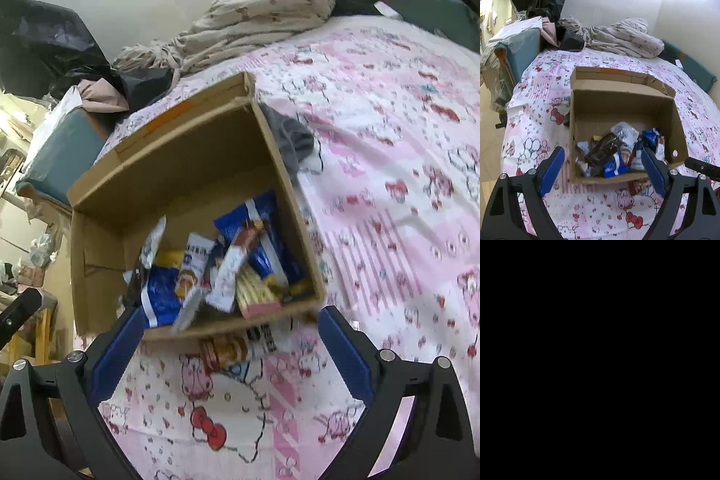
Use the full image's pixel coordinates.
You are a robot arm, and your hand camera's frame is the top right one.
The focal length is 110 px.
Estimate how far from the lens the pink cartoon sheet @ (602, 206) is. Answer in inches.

It's roughly 8.2 inches from the lens.

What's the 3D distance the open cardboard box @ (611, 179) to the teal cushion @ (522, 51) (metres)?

About 0.601 metres.

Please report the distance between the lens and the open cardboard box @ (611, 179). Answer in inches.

Its depth is about 7.5 inches.

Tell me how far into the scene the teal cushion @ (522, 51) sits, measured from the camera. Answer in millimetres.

The teal cushion @ (522, 51) sits about 368 millimetres away.

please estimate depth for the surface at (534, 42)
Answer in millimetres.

Estimated at 493 millimetres.

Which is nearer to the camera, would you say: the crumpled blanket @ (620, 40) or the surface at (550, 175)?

The surface at (550, 175), I think.

